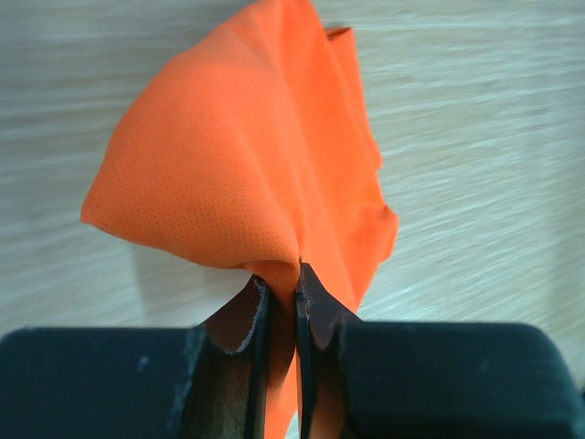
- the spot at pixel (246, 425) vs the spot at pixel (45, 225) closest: spot at pixel (246, 425)
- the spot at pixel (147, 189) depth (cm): 10
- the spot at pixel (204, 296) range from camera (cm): 26
